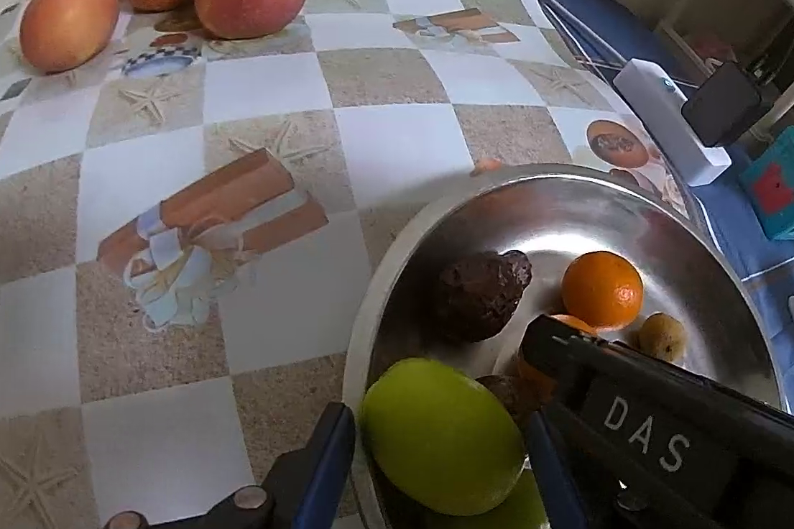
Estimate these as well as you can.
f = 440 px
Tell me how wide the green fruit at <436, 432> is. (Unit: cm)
The green fruit at <436, 432> is roughly 5 centimeters across.
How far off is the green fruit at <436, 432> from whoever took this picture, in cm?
The distance from the camera to the green fruit at <436, 432> is 11 centimeters.
